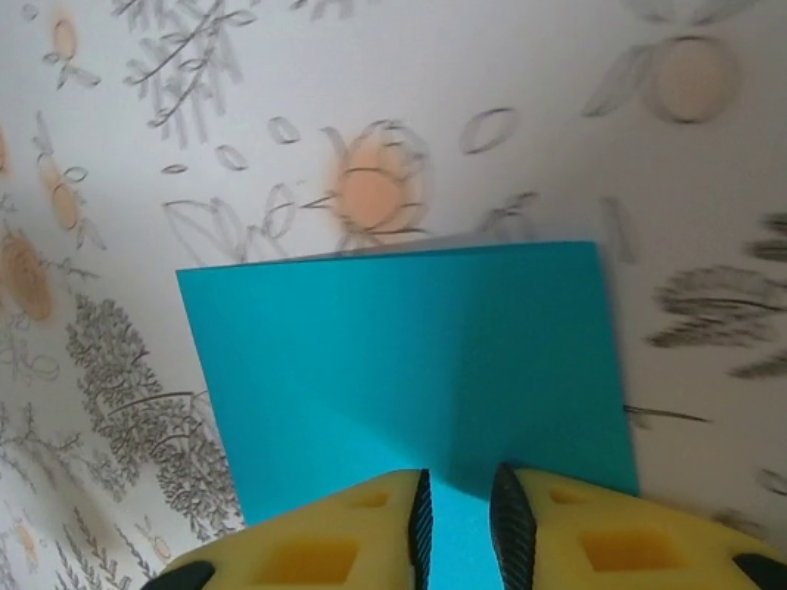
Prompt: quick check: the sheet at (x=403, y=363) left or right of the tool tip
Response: left

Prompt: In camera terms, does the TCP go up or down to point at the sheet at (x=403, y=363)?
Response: up

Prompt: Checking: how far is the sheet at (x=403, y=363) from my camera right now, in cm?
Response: 10 centimeters

